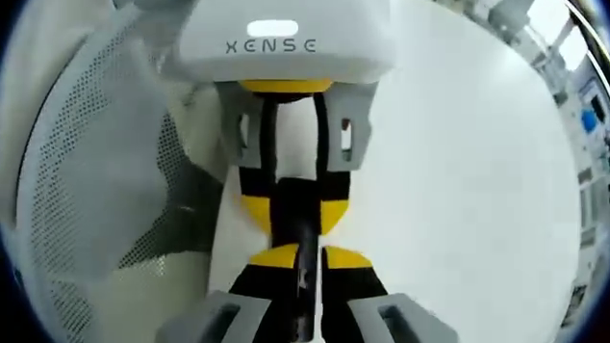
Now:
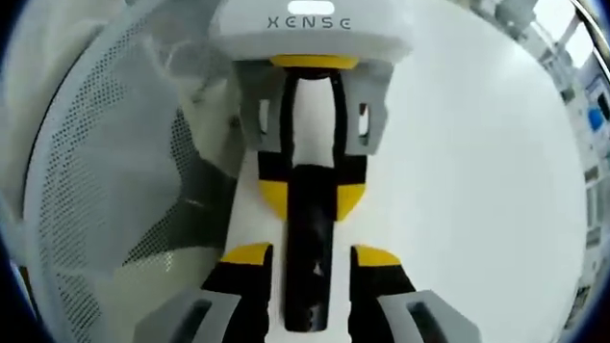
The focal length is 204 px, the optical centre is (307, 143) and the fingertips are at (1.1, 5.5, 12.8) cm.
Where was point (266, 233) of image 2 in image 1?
[250, 247]
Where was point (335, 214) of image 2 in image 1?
[319, 228]
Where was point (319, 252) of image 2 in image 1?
[304, 266]
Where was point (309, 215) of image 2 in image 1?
[293, 228]
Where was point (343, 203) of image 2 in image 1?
[326, 218]
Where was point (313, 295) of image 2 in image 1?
[299, 307]
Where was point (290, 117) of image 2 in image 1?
[271, 131]
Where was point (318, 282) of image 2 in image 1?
[301, 294]
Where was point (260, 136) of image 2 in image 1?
[241, 151]
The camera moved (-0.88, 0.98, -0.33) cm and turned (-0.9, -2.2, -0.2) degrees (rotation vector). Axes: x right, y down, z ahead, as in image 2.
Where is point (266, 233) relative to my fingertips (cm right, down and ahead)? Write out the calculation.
Match in image 1: (250, 247)
Lens distortion: too large to triangulate
Estimated depth ≈ 17.6 cm
Right of the camera ≈ -3.9 cm
Down from the camera ≈ 8.5 cm
From the fingertips = (right, down, depth) - fingertips = (-3.9, 8.5, 17.6) - (1.1, 5.5, 12.8) = (-5.0, 3.0, 4.8) cm
Is that point where the fingertips would close? no
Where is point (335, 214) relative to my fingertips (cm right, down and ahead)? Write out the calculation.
Match in image 1: (319, 228)
Lens distortion: too large to triangulate
Estimated depth ≈ 16.6 cm
Right of the camera ≈ 2.4 cm
Down from the camera ≈ 6.1 cm
From the fingertips = (right, down, depth) - fingertips = (2.4, 6.1, 16.6) - (1.1, 5.5, 12.8) = (1.3, 0.6, 3.8) cm
Is that point where the fingertips would close? no
